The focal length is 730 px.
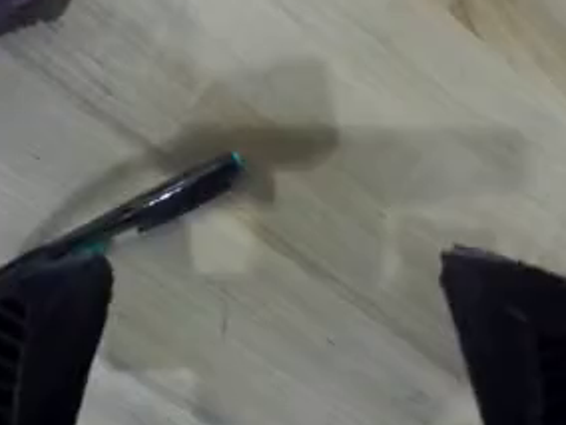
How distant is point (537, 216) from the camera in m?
0.356

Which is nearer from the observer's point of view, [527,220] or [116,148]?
[116,148]

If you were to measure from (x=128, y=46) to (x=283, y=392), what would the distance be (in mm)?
176

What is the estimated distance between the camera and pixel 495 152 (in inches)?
13.76

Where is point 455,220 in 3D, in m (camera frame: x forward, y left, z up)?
(0.351, -0.082, -0.004)

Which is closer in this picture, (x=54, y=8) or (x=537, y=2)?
(x=54, y=8)

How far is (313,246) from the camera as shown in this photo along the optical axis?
0.344m

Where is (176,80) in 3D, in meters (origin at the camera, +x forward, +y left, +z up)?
(0.328, 0.048, 0.059)

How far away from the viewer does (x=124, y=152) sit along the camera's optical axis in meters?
0.329

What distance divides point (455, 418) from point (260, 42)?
20.5 cm

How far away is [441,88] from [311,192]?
3.06 inches

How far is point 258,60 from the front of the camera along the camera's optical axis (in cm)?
33.2

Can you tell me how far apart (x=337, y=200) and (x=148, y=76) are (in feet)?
0.339

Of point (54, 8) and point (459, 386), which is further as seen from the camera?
point (459, 386)

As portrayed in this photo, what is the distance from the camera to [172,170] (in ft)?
1.092

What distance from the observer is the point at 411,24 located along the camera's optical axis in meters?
0.338

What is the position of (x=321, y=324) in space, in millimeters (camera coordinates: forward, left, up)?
(349, -18, -53)

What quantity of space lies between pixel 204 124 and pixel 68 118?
0.060 metres

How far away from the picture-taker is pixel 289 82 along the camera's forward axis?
0.334 metres

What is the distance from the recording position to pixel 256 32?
330 millimetres

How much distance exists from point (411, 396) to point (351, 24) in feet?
0.591
